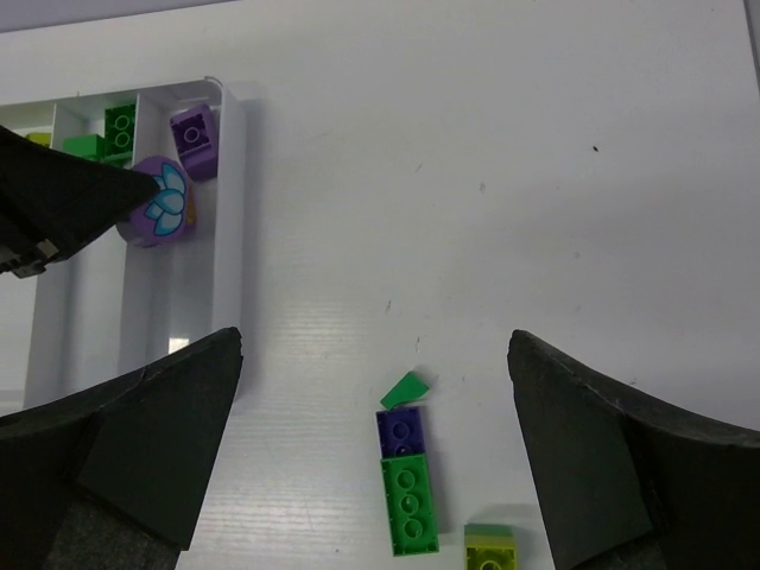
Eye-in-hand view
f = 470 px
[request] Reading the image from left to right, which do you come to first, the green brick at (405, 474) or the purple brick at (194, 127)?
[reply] the purple brick
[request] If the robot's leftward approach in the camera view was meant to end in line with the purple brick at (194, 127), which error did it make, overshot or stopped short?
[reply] stopped short
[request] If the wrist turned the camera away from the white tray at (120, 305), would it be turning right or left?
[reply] right
